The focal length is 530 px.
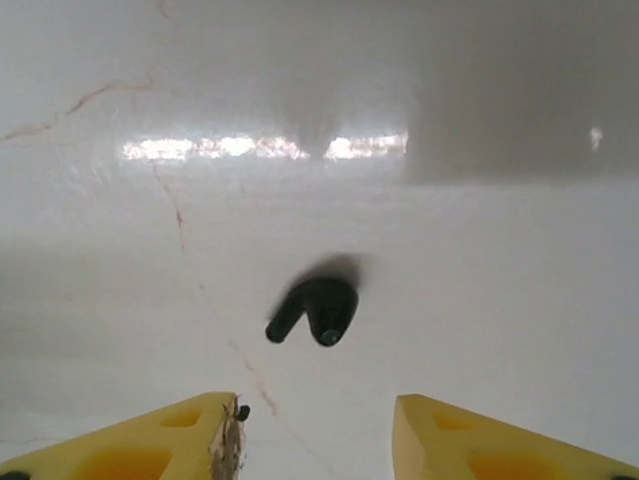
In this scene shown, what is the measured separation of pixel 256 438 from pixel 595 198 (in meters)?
0.140

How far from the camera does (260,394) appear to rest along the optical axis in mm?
173

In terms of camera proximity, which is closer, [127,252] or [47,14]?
[47,14]

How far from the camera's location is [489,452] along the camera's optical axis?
7.1 centimetres

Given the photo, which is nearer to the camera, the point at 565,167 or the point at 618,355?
the point at 565,167

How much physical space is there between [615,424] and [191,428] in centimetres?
13.6

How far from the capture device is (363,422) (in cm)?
17.5

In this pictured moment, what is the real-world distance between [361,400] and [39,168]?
11.3cm

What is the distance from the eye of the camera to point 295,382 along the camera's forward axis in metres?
0.166

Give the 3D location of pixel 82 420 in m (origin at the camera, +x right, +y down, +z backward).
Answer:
(-0.092, 0.070, -0.202)

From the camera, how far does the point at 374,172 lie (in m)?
0.114

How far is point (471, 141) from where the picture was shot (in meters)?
0.106

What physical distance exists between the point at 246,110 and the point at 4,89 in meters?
0.055

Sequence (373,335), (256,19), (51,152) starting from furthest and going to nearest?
(373,335)
(51,152)
(256,19)

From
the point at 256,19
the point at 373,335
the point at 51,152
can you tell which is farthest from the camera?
the point at 373,335

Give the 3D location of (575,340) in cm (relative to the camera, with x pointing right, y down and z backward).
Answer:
(6.6, 2.6, -13.7)

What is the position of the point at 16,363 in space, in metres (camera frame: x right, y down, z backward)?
(-0.107, 0.044, -0.184)

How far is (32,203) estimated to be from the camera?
0.438ft

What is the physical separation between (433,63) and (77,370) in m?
0.155

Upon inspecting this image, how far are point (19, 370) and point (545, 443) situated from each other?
0.180 meters

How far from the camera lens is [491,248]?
12.2cm

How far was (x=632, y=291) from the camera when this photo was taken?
124 mm

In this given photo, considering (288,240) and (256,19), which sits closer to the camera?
(256,19)
